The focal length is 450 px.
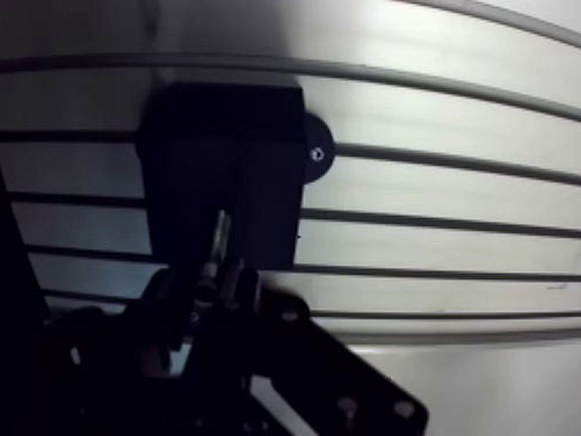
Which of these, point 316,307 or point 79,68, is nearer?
point 79,68

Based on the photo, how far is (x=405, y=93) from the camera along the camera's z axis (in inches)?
9.67

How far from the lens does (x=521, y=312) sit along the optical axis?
36.8cm

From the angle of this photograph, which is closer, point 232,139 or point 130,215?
point 232,139

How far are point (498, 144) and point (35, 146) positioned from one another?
0.305 metres

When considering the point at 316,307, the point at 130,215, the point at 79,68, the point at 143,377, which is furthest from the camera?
the point at 316,307

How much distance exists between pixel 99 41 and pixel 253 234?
0.462ft

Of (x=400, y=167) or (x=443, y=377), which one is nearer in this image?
(x=400, y=167)

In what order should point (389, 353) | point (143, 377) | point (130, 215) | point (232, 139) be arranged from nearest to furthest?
point (143, 377) < point (232, 139) < point (130, 215) < point (389, 353)

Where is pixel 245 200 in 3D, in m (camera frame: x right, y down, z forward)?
(-0.021, -0.008, 0.205)

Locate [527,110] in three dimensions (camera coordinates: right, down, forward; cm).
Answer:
(15.1, -7.0, 25.0)

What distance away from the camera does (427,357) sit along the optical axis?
1.262 feet

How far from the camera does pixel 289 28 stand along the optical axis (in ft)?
0.731

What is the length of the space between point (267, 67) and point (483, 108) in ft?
0.435

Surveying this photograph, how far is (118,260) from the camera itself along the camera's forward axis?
0.319 metres

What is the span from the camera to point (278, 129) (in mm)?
200

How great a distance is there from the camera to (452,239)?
314 mm

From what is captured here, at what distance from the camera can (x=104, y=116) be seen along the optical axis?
248 mm

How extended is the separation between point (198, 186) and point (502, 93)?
193 mm

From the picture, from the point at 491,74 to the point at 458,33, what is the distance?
34 mm

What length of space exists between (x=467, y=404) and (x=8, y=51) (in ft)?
1.764

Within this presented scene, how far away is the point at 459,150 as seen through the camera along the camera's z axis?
0.267 metres

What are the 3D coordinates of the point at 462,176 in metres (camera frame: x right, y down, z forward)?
(0.114, -0.028, 0.281)
